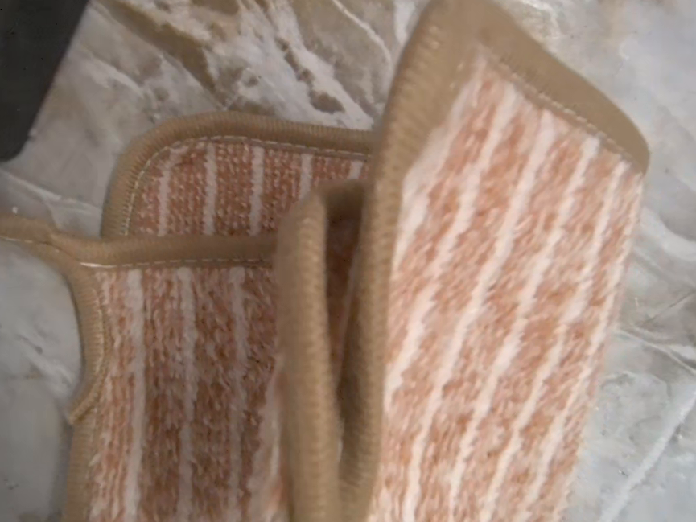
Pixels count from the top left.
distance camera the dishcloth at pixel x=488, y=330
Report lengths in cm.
About 12 cm.
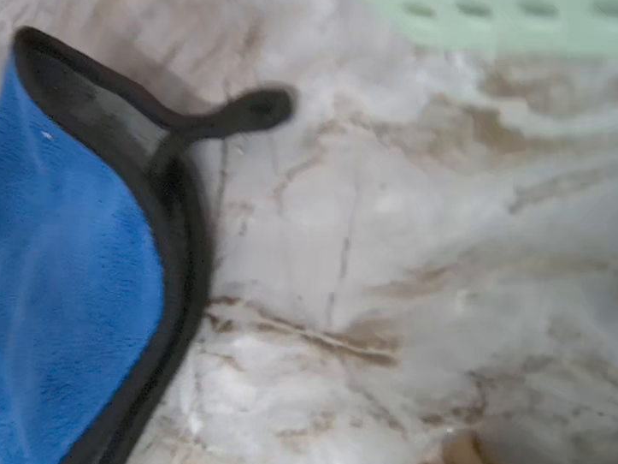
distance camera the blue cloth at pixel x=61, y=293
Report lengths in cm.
About 22 cm.
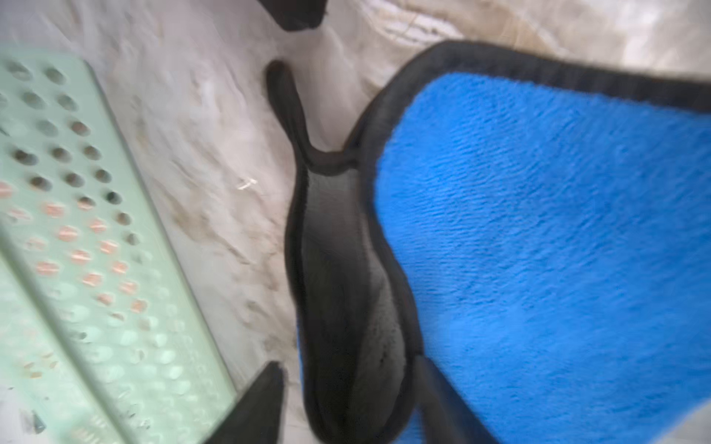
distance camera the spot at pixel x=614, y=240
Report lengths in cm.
About 8 cm.
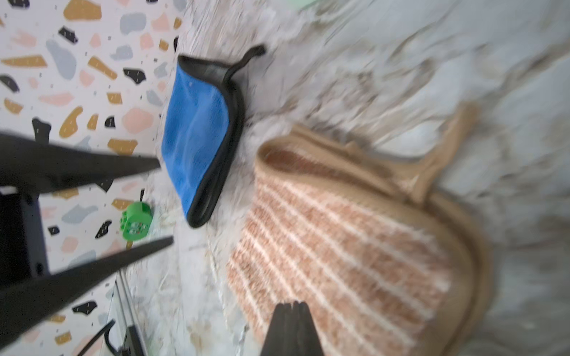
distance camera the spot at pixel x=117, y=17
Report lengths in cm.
About 52 cm.
